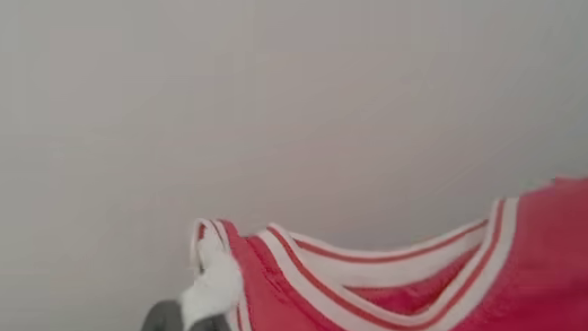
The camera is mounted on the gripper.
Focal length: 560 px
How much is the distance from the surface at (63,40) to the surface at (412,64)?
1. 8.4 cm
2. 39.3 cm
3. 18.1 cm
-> 3.
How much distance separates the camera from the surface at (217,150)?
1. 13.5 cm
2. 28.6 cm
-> 2.
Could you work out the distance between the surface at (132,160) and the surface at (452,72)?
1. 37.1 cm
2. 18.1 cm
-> 2.
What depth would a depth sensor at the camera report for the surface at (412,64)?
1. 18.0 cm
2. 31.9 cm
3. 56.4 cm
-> 2.
